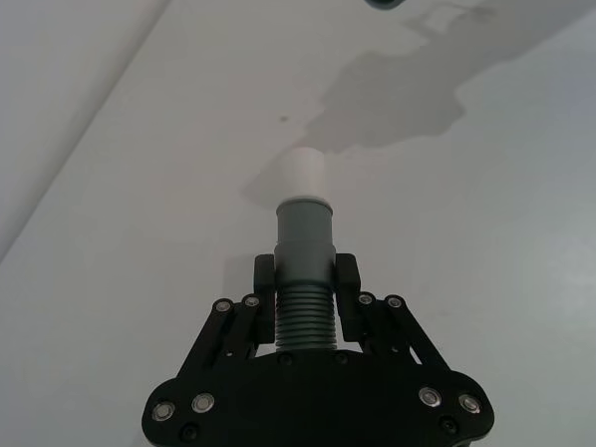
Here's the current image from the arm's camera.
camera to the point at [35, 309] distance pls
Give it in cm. Approximately 20.9 cm.
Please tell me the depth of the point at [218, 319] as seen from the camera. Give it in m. Approximately 0.136 m.
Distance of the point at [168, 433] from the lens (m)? Approximately 0.085 m.
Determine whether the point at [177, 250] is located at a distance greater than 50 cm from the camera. No.
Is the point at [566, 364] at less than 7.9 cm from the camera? No.
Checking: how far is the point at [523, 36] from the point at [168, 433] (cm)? Approximately 37.2 cm.
